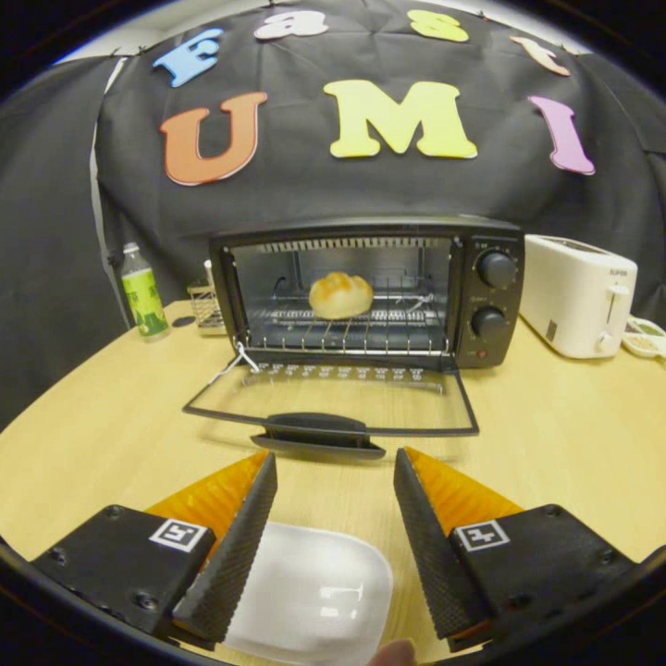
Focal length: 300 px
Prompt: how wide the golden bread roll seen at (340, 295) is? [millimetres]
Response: 72 millimetres

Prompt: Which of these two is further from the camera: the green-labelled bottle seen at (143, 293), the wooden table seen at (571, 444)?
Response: the green-labelled bottle

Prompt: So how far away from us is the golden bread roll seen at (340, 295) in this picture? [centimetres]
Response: 33.0 centimetres

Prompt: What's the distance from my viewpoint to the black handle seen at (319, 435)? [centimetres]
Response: 22.5 centimetres

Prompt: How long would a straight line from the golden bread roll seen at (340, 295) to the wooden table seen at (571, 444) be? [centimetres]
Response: 29.7 centimetres

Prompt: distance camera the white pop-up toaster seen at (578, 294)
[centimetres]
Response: 27.8 centimetres

